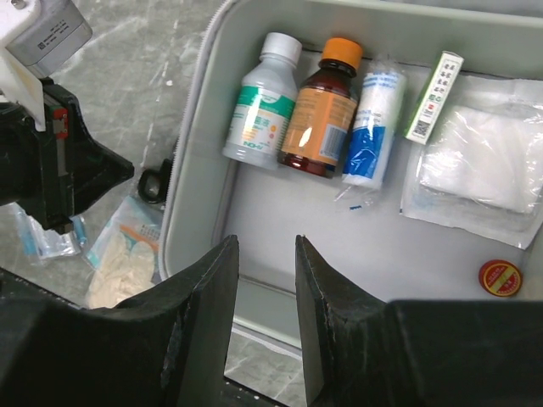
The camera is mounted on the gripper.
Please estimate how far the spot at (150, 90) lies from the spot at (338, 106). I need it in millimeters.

200 mm

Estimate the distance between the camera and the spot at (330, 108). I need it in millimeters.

232 mm

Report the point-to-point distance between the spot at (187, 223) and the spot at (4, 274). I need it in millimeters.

306 mm

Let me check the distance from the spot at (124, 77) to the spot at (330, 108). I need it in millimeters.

230 mm

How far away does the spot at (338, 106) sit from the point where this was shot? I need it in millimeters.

234 mm

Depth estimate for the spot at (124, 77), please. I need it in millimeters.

339 mm

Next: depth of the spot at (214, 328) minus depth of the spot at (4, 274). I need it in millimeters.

-296 mm

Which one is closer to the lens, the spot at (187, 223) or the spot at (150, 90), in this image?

the spot at (187, 223)

